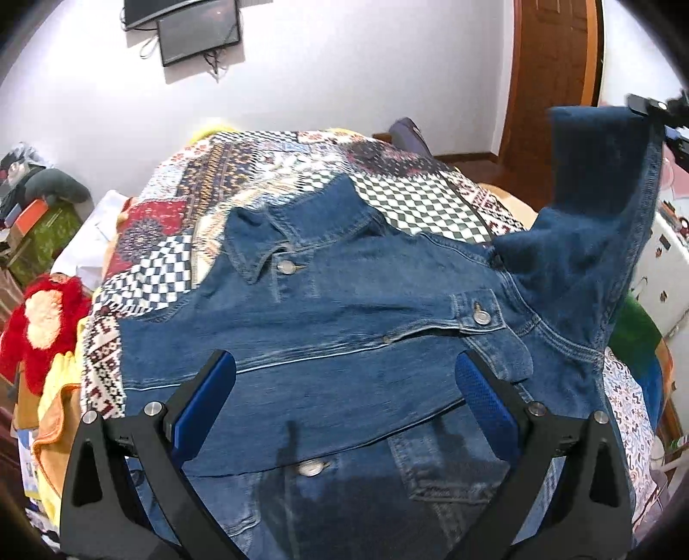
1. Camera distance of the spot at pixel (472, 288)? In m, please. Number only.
0.277
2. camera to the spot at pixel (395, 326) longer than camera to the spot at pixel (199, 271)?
no
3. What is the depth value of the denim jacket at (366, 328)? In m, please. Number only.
0.244
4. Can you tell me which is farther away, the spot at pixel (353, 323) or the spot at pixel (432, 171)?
spot at pixel (432, 171)
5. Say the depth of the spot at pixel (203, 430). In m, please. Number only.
0.070
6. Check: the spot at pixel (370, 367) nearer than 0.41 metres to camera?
yes
